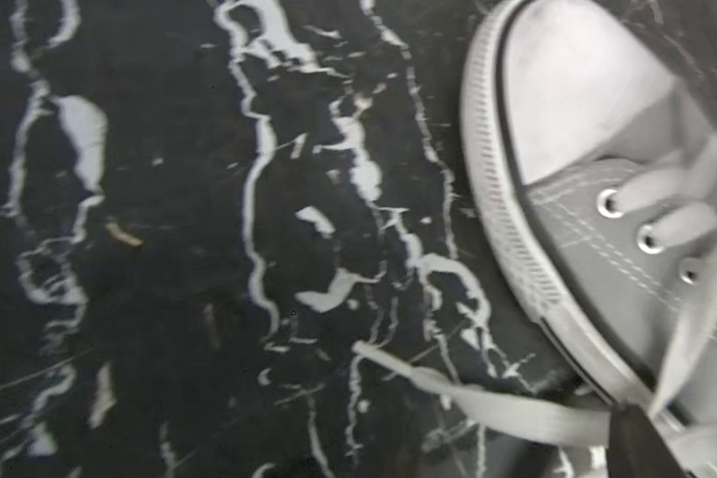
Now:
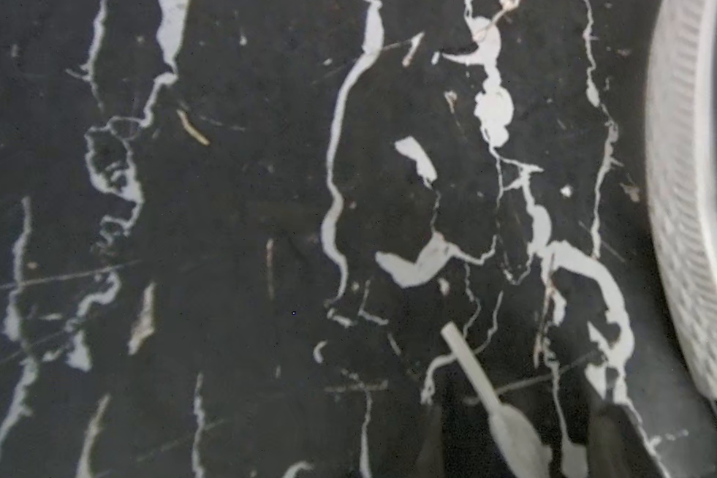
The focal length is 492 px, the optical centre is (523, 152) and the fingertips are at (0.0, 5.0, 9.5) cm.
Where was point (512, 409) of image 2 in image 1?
[425, 368]
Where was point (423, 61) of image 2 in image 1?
[308, 152]
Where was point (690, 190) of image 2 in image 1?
[499, 192]
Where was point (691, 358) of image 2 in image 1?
[522, 297]
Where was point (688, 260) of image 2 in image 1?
[507, 233]
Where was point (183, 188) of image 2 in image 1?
[122, 282]
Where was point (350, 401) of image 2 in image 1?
[296, 405]
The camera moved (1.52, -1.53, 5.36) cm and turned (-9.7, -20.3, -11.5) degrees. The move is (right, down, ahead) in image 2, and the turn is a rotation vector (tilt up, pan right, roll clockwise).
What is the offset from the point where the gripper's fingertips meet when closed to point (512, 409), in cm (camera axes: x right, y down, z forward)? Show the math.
Same point in image 1: (425, 368)
Lens distortion: small
Corrected for the turn = (425, 368) rotated by (9.7, 20.3, 11.5) degrees = (571, 267)
Disparity in y = 267 - 409 = -142 px
Pixels from centre = 267 - 152 = 115 px
Depth = (focal length · move down - pixels from centre · move ahead) / disparity = (492 · (-1.53) - 115 · 5.36) / (-142) = (-752.76 - 616.4) / (-142) = -1369.16 / (-142) = 9.6 cm
Right of the camera ≈ -0.2 cm
Down from the camera ≈ 4.7 cm
Offset = (right, down, depth) - fingertips = (-0.2, 4.7, 9.6) - (0.0, 5.0, 9.5) = (-0.2, -0.3, 0.1) cm
Would closing now pinch that exact spot? yes
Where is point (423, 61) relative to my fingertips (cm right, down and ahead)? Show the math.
Same point in image 1: (308, 152)
Lens distortion: small
Corrected for the turn = (308, 152) rotated by (9.7, 20.3, 11.5) degrees = (504, 47)
Disparity in x = 504 - 423 = 81 px
Pixels from centre = 504 - 523 = -19 px
Depth = (focal length · move right - pixels from centre · move ahead) / disparity = (492 · 1.52 - (-19) · 5.36) / 81 = (747.84 - (-101.84)) / 81 = 849.68 / 81 = 10.5 cm
Right of the camera = (x - centre x) · depth / focal length = (423 - 523) · 10.5 / 492 = -2.1 cm
Down from the camera = (y - centre y) · depth / focal length = (61 - 152) · 10.5 / 492 = -1.9 cm
Offset = (right, down, depth) - fingertips = (-2.1, -1.9, 10.5) - (0.0, 5.0, 9.5) = (-2.1, -6.9, 1.0) cm
Would closing now pinch that exact spot? no
